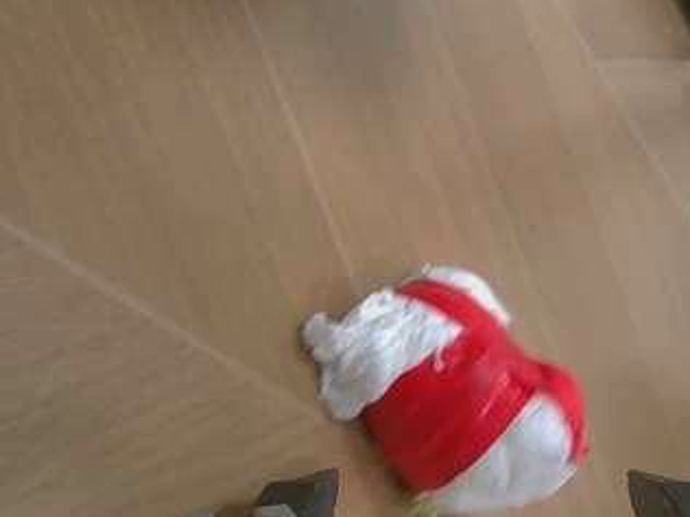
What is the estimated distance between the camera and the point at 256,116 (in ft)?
0.88

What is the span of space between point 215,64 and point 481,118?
18.7 cm

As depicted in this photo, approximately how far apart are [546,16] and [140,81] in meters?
0.39

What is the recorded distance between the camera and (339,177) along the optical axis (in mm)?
296

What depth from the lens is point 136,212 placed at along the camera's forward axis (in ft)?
0.71

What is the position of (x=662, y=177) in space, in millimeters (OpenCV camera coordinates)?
(272, -70, 711)

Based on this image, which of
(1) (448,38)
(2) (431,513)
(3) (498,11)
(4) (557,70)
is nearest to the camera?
(2) (431,513)

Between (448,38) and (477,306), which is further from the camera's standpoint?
(448,38)

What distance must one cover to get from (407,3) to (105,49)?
0.19 m

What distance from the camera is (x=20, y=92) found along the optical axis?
199 mm

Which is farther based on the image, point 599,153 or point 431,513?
point 599,153

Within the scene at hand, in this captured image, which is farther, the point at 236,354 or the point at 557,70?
the point at 557,70

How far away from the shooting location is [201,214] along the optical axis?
0.23 meters

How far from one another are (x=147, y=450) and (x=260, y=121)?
0.373 feet

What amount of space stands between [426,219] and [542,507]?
0.426ft

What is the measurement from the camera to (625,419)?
0.46 meters

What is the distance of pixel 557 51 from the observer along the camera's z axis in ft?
1.82

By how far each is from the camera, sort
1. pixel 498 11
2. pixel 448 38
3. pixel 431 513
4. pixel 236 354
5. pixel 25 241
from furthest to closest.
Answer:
pixel 498 11, pixel 448 38, pixel 431 513, pixel 236 354, pixel 25 241

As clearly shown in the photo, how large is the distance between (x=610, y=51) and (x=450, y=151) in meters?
0.37

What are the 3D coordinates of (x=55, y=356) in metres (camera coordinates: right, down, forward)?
(-0.060, 0.021, 0.185)

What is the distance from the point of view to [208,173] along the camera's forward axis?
9.55 inches

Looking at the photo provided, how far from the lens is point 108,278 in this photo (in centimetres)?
20.3

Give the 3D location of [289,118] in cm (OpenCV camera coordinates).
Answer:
(-1.7, -4.5, 28.2)
